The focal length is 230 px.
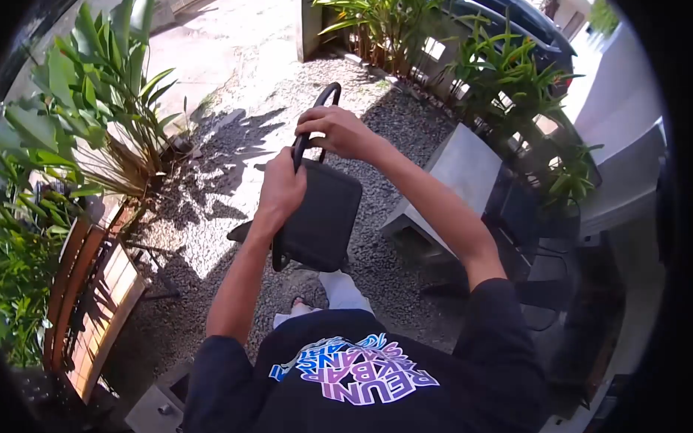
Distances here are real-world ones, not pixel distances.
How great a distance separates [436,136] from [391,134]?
404 millimetres

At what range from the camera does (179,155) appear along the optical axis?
137.9 cm

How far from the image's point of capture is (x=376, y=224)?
58.04 inches

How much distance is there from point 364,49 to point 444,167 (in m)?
1.430

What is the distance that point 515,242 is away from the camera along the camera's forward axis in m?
1.412

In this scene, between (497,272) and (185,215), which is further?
(185,215)

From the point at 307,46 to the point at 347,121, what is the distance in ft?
5.746

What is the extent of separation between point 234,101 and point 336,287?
1889mm

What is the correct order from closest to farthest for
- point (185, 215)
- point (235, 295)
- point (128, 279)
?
point (235, 295) → point (128, 279) → point (185, 215)

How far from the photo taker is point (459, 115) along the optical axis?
5.604ft

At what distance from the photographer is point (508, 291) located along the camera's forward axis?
0.835ft

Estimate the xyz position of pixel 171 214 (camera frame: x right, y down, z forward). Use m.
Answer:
(-1.242, -0.003, 1.287)

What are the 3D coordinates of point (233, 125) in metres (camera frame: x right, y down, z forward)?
(-0.874, -0.716, 1.542)

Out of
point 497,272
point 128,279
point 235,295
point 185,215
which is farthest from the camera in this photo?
point 185,215

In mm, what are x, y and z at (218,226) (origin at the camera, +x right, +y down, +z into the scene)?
(-841, 73, 1345)

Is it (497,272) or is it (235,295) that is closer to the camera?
(497,272)

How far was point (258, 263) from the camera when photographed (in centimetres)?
30.8

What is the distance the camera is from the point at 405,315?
1393 millimetres

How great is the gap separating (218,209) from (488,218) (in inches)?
74.99

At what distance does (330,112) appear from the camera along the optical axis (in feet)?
1.129

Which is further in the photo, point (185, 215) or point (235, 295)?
point (185, 215)

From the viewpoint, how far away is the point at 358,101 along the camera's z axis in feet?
5.419

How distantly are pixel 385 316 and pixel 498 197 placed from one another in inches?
48.22
